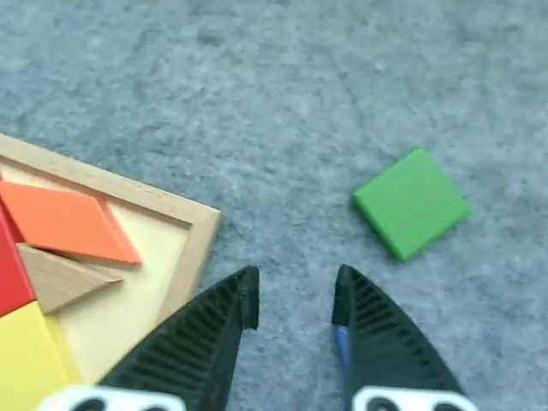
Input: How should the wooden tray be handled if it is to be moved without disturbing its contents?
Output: It should be kept level and lifted steadily by its edges.
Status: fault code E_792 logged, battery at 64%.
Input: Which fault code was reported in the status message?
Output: E_792
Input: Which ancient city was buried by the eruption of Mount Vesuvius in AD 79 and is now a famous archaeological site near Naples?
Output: Pompeii
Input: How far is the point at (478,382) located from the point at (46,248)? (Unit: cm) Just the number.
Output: 19.4
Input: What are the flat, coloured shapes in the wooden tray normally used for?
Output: They are normally used as puzzle pieces to be arranged into a pattern or fitted into a frame.
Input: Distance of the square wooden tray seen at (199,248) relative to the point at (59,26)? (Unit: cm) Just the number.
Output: 13.1
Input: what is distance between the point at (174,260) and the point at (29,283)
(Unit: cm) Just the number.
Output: 6.2
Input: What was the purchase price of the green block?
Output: The price of the green block cannot be determined from the photo.
